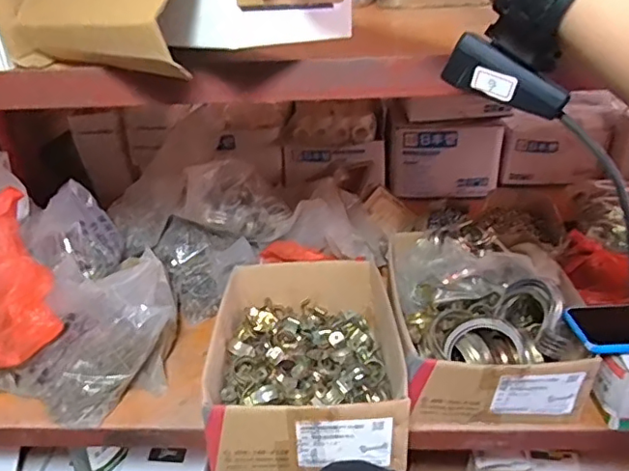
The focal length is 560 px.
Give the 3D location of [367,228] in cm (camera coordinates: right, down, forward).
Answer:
(8.4, -1.0, 89.9)

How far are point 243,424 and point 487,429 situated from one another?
0.281 metres

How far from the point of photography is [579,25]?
0.927 ft

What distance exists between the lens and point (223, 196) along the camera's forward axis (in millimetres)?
789

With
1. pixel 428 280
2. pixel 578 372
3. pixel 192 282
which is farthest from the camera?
pixel 192 282

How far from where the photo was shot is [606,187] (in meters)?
0.939

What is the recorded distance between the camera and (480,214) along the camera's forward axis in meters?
0.977

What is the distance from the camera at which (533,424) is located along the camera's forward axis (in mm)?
610

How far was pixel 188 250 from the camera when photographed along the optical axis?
0.814 meters

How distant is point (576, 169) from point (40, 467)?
109.0cm

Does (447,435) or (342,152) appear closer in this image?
(447,435)

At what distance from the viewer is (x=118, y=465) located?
2.691 ft

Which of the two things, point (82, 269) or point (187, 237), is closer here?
point (82, 269)

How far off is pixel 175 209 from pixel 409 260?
338mm

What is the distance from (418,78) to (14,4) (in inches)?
12.84

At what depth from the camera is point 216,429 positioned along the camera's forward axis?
51.4cm

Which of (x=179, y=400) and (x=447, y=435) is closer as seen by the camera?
(x=447, y=435)

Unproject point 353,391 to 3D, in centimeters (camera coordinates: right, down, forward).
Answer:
(4.2, 17.1, 60.3)

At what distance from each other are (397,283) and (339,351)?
14.1 centimetres

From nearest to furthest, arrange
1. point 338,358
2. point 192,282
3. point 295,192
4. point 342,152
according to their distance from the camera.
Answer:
point 338,358, point 192,282, point 295,192, point 342,152

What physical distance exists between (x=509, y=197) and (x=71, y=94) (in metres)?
0.801

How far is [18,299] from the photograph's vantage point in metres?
0.603

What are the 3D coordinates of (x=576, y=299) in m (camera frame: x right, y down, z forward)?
(0.313, 0.078, 0.675)
